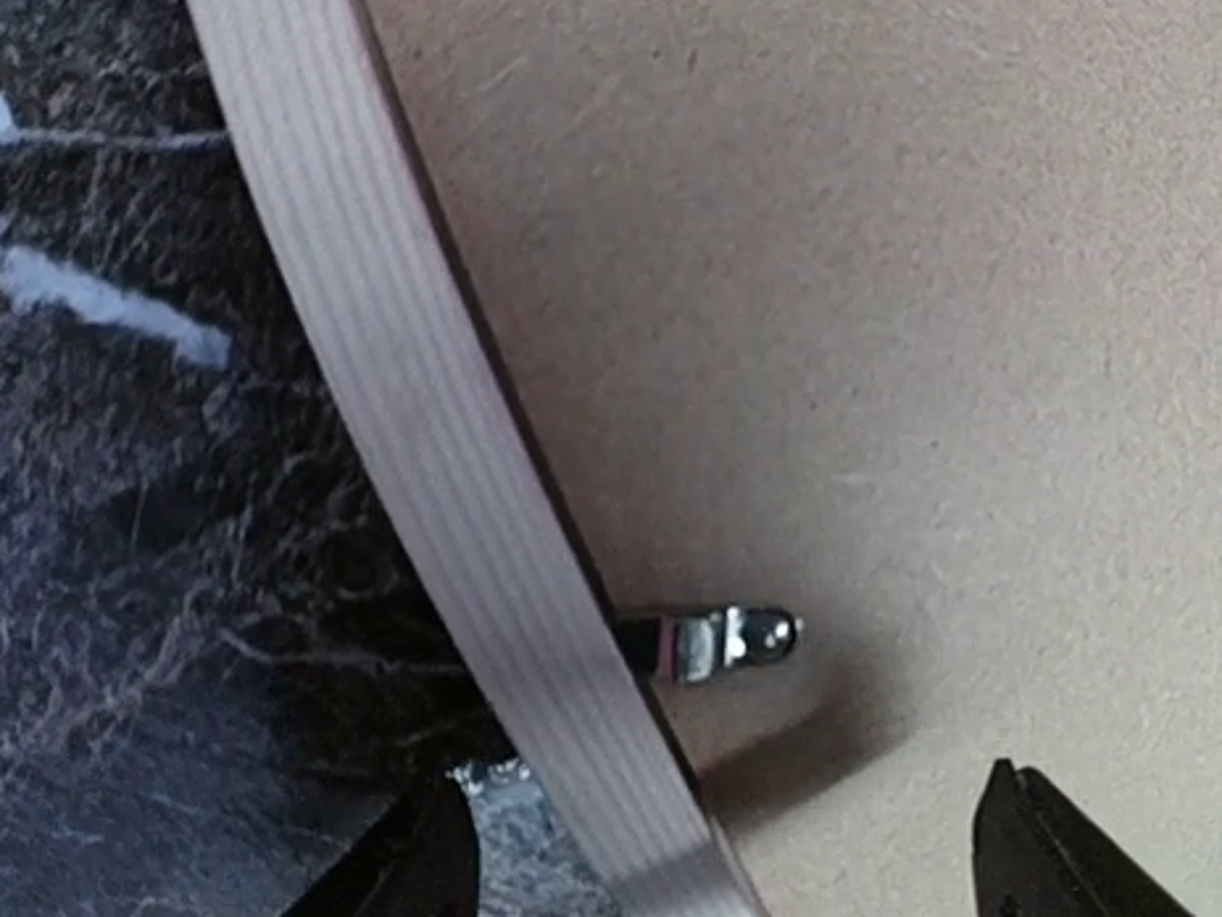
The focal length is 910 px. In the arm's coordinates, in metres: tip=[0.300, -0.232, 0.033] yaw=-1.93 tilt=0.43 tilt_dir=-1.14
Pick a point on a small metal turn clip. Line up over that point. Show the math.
Small metal turn clip: pixel (686, 646)
Going straight down, the gripper lands at: (721, 813)
Gap right in the image: about -0.002 m
Gap up in the image: about 0.020 m
Image right, in the arm's axes = (cos(yaw), sin(yaw)) = (cos(-1.93), sin(-1.93)) = (-0.352, -0.936)
Image up, in the arm's axes = (-sin(yaw), cos(yaw)) = (0.936, -0.352)
Move = gap right * image right + gap up * image up = -0.002 * (-0.352, -0.936) + 0.020 * (0.936, -0.352) = (0.019, -0.005) m
Target = tip + move = (0.300, -0.232) + (0.019, -0.005) = (0.319, -0.237) m
Length of the move = sqrt(0.019^2 + (-0.005)^2) = 0.01965 m
Lined up already (within 0.02 m)? 0.01965 < 0.02, so yes
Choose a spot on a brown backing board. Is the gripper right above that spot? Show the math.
Brown backing board: pixel (996, 151)
Going straight down, the gripper lands at: (721, 813)
Gap right in the image: about 0.038 m
Gap up in the image: about 0.075 m
Image right, in the arm's axes = (cos(yaw), sin(yaw)) = (cos(-1.93), sin(-1.93)) = (-0.352, -0.936)
Image up, in the arm's axes = (-sin(yaw), cos(yaw)) = (0.936, -0.352)
Move = gap right * image right + gap up * image up = 0.038 * (-0.352, -0.936) + 0.075 * (0.936, -0.352) = (0.057, -0.062) m
Target = tip + move = (0.300, -0.232) + (0.057, -0.062) = (0.357, -0.294) m
Length of the move = sqrt(0.057^2 + (-0.062)^2) = 0.084 m
Lined up (within 0.02 m)? 0.084 >= 0.02, so no
